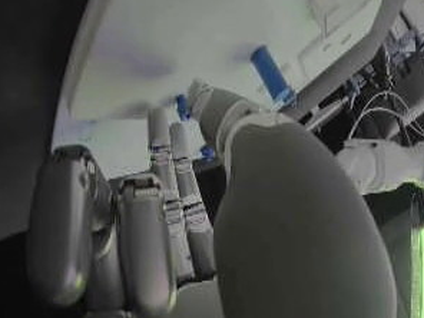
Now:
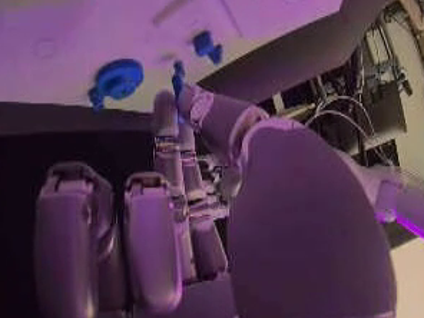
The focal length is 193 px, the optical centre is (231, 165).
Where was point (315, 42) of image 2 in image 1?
[352, 57]
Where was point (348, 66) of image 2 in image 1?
[376, 58]
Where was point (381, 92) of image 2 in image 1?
[408, 65]
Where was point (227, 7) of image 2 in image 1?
[302, 66]
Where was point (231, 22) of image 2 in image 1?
[302, 72]
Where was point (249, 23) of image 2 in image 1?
[313, 68]
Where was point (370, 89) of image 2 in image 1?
[397, 66]
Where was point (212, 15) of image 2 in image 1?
[293, 73]
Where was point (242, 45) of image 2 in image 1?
[304, 82]
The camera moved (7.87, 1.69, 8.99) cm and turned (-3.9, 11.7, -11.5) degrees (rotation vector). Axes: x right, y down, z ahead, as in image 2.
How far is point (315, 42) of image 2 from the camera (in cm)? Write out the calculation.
In image 1: (352, 57)
Lens distortion: too large to triangulate
Depth by eye ≈ 34.6 cm
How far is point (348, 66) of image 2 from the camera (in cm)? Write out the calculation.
In image 1: (376, 58)
Lens distortion: too large to triangulate
Depth by eye ≈ 61.8 cm
